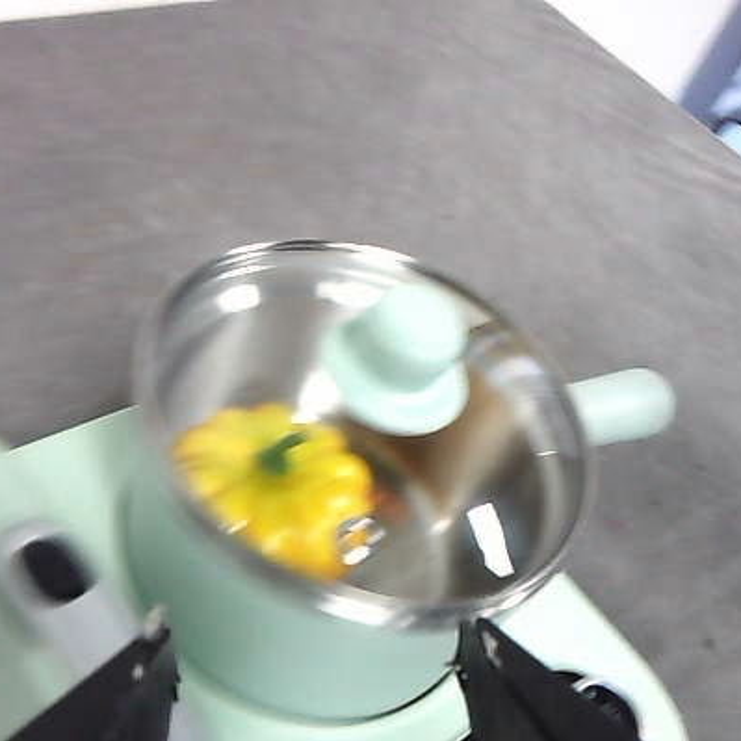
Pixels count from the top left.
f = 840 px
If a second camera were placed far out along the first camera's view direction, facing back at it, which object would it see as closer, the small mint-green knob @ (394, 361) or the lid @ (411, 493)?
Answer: the lid
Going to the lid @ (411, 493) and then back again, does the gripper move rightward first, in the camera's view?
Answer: yes
